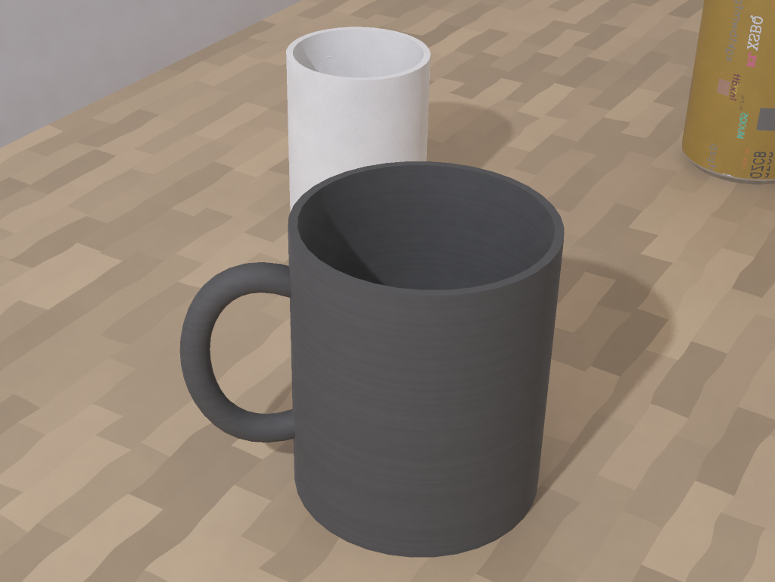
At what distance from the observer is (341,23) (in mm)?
847

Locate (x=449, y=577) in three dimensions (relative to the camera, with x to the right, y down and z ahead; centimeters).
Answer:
(2.0, 9.3, 41.2)

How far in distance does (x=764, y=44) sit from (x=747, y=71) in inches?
0.63

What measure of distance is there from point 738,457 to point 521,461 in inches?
3.90

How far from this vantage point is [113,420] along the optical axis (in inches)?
18.83

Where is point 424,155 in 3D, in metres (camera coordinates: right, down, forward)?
(0.017, -0.063, 0.589)

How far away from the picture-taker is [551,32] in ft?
2.76

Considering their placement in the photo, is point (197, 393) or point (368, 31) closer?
point (197, 393)

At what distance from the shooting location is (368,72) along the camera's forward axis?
0.61 metres

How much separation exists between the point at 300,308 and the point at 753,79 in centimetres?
32.8

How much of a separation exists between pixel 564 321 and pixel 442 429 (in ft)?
0.54

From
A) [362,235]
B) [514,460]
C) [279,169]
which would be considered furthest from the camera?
[279,169]

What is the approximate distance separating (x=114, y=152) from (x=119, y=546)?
304mm

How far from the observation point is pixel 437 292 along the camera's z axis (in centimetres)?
36.6

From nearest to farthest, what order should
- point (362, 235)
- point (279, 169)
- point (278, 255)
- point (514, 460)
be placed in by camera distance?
point (514, 460) < point (362, 235) < point (278, 255) < point (279, 169)

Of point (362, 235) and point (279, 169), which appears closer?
point (362, 235)

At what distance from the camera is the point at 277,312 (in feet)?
1.78

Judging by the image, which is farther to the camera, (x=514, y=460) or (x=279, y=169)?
(x=279, y=169)

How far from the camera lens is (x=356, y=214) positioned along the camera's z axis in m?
0.44

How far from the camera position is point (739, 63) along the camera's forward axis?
62.3 cm

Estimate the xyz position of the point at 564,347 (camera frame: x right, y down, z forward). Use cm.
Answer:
(7.4, 2.4, 52.6)

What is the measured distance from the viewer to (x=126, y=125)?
70.4 centimetres
